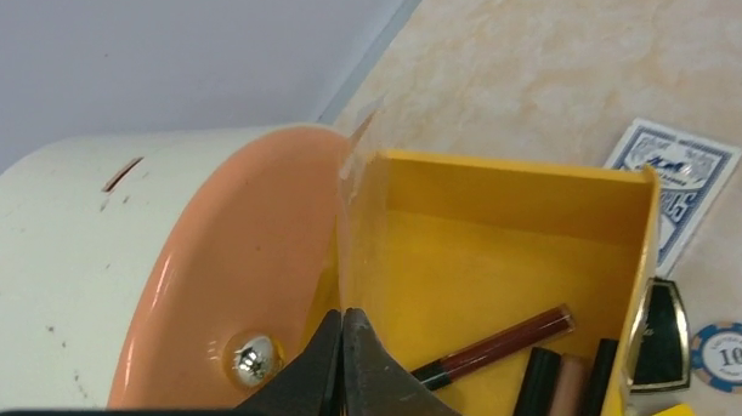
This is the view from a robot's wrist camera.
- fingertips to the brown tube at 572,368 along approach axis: 3.0 cm
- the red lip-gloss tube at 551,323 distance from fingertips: 14.1 cm
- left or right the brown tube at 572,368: right
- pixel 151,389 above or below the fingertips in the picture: below
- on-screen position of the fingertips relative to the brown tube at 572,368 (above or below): above
